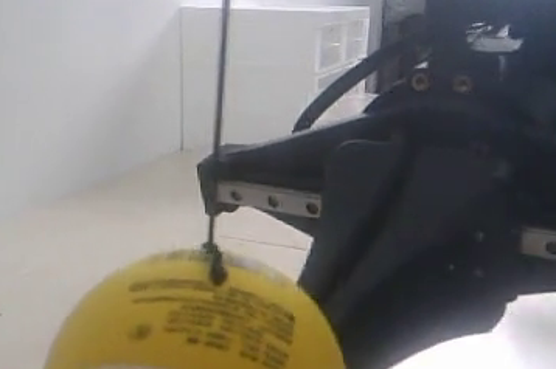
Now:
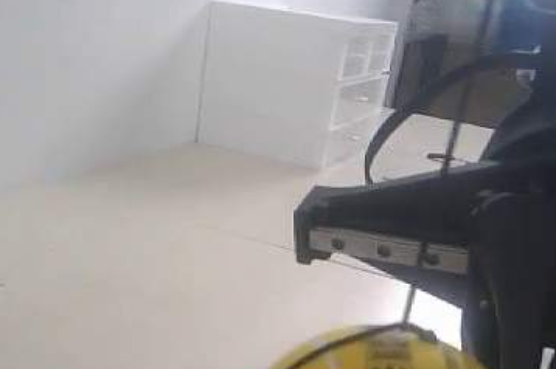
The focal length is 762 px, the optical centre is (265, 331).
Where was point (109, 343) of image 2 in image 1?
hidden
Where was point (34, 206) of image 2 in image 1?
[27, 232]
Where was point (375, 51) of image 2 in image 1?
[350, 39]
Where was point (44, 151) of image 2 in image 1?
[31, 176]
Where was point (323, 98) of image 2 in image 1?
[303, 91]
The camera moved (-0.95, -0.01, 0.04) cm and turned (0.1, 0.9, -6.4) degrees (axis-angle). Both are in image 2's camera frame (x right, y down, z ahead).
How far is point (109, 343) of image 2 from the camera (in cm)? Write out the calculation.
In image 1: hidden, so can't triangulate
Estimated depth ≈ 62.0 cm
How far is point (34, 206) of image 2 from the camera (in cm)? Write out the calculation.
In image 1: (27, 232)
Lens distortion: small
Without the rotation = (27, 232) rotated by (-0.1, -0.9, 6.4) degrees = (26, 206)
Disparity in x = 26 − 34 = -8 px, too small to triangulate
Estimated depth ≈ 89.7 cm
